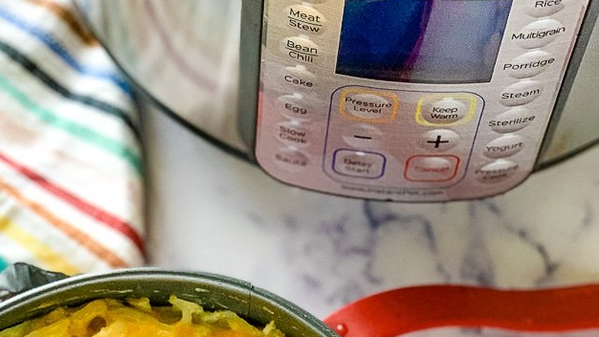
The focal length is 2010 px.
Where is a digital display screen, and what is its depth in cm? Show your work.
Location: (421, 37)
Opposite edges: (341, 37), (501, 37)
Apparent size = 501 - 341 = 160 px
Actual size ≈ 5.4 cm
Distance from the camera = focal length * actual size / apparent size = 2010 * 5.4 / 160 = 67.8 cm
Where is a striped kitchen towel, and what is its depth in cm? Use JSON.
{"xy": [0, 84], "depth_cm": 83.8}
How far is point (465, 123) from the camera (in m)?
0.719
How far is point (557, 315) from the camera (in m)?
0.792
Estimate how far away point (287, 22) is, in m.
0.683
